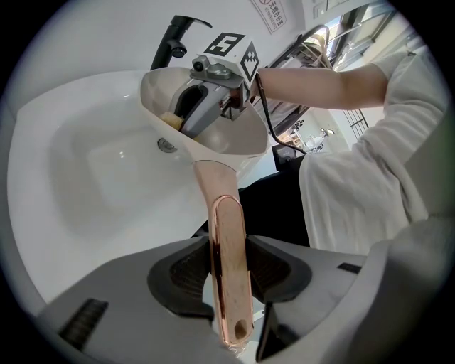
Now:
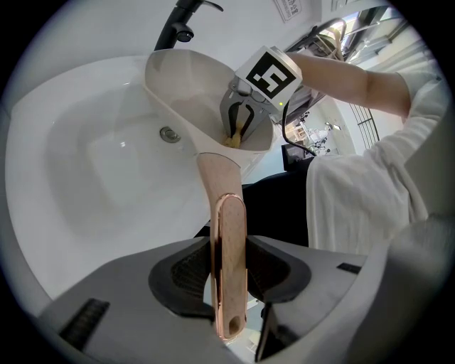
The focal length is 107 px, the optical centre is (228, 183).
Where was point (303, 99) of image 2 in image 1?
[293, 106]
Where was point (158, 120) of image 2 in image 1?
[154, 132]
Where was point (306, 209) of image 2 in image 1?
[301, 208]
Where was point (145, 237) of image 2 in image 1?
[141, 244]
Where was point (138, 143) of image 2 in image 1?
[136, 153]
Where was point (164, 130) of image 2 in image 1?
[161, 141]
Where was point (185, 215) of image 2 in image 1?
[182, 222]
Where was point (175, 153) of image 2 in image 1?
[172, 162]
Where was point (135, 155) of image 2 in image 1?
[133, 164]
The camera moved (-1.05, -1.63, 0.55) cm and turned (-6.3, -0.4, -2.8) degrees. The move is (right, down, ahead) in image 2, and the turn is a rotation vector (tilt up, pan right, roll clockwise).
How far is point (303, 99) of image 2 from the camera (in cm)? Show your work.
In image 1: (293, 106)
Lens distortion: too large to triangulate
Depth by eye ≈ 46.3 cm
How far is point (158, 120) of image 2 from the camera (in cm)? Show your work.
In image 1: (154, 132)
Lens distortion: too large to triangulate
Depth by eye ≈ 26.0 cm
